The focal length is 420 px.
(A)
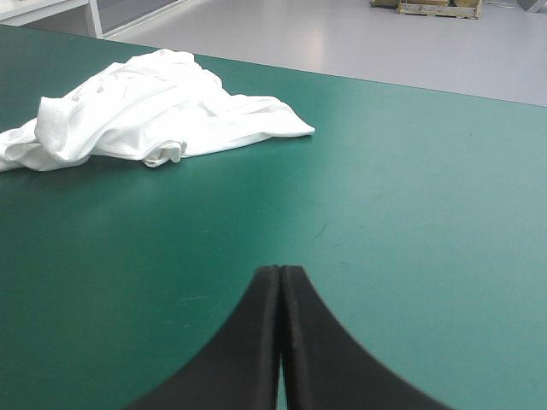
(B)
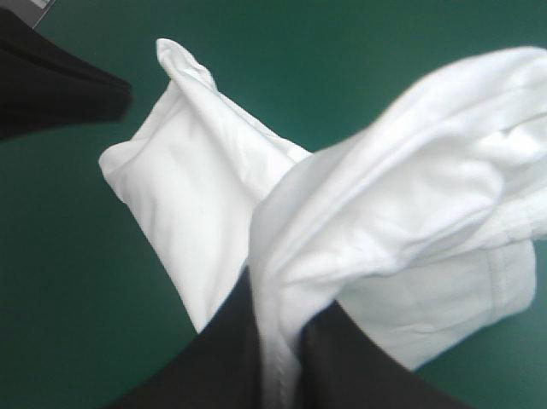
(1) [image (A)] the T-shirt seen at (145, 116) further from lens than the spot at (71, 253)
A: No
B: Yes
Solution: B
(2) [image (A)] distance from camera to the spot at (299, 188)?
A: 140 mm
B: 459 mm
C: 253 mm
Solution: B
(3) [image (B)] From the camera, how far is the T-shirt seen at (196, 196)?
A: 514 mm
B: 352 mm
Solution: B
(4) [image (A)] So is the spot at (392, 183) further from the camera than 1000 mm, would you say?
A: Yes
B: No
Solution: B
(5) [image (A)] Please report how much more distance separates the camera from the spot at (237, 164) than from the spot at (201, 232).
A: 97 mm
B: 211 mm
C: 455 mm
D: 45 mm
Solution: A
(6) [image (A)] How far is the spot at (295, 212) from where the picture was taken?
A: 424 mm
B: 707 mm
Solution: A
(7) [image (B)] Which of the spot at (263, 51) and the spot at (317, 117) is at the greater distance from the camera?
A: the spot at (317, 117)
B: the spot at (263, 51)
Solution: B
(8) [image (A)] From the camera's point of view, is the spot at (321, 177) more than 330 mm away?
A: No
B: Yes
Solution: B
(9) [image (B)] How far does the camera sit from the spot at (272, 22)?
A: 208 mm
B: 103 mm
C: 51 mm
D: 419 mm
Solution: D
